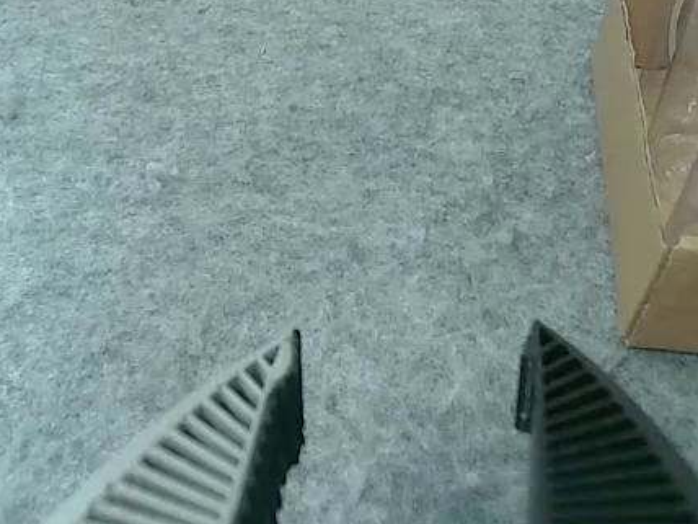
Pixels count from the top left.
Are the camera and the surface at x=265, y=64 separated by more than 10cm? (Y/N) Y
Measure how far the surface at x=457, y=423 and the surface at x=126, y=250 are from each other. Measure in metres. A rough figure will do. roughly 0.12m
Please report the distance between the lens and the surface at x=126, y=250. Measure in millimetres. roughly 250mm
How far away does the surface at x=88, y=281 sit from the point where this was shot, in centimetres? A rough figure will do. roughly 24cm
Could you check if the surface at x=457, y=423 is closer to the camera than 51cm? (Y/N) Y
